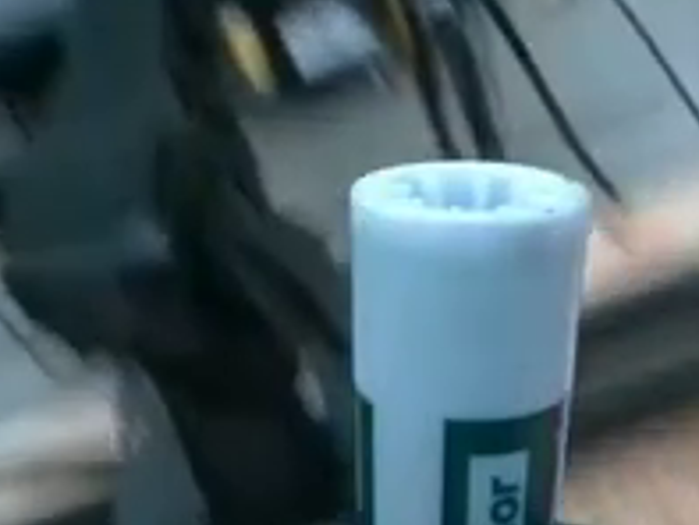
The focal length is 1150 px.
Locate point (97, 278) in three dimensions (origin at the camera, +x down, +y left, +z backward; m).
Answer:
(0.005, 0.075, -0.345)

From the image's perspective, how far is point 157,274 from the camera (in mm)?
342

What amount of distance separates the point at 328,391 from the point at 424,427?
1.053 feet

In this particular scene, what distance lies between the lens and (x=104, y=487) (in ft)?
1.53

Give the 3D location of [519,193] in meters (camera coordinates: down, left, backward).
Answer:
(-0.005, -0.013, -0.088)

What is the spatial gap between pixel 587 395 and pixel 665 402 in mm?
28

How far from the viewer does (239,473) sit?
396 mm

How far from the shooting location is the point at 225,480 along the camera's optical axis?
0.40 metres

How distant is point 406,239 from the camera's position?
8.1cm

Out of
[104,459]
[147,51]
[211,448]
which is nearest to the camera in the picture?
[147,51]

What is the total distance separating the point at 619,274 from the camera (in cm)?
50.2

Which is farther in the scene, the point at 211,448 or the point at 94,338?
the point at 211,448

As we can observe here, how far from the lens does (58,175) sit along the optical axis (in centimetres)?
35.2

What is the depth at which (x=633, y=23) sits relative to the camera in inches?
126.27

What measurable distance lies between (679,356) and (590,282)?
0.09m

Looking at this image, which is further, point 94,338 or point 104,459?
point 104,459

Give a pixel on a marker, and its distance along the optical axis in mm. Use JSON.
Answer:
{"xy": [463, 438], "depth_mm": 84}
